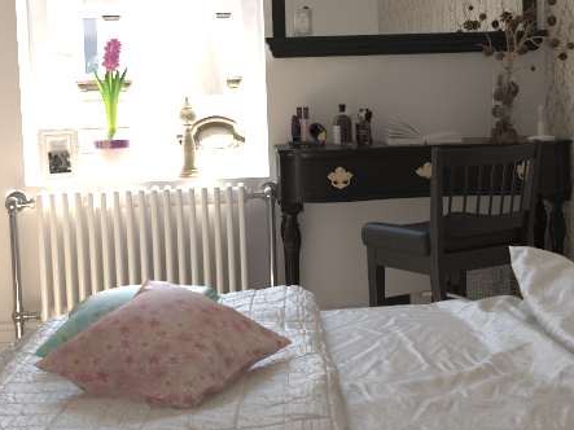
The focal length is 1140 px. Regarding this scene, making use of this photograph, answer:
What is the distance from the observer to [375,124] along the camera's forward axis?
4.55m

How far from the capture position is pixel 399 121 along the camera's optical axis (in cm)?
446

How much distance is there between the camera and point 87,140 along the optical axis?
15.6 feet

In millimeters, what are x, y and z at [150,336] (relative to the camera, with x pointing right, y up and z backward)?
(-256, -227, -2172)

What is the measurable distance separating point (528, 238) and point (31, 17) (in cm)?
224

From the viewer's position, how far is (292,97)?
4515 mm

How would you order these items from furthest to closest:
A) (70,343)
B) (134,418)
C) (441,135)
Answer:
(441,135) → (70,343) → (134,418)

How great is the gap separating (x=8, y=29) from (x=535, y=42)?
2.06 m

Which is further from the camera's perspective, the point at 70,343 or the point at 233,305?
the point at 233,305

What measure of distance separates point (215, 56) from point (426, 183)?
982mm

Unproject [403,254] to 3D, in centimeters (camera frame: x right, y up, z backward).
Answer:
(38, -13, -373)

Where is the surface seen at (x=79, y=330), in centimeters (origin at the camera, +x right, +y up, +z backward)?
(-43, -24, -242)

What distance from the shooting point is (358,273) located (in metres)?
4.61

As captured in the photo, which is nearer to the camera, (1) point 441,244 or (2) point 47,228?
(1) point 441,244

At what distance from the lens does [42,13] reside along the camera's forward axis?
15.3 ft

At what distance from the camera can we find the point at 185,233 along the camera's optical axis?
456 cm

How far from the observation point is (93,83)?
4.72m

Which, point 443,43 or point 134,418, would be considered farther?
point 443,43

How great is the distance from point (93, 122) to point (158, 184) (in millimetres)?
441

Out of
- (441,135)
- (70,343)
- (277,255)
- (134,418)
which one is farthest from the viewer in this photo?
(277,255)

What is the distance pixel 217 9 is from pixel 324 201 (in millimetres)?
1067

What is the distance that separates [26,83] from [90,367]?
8.59 ft

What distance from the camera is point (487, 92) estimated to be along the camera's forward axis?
455 centimetres
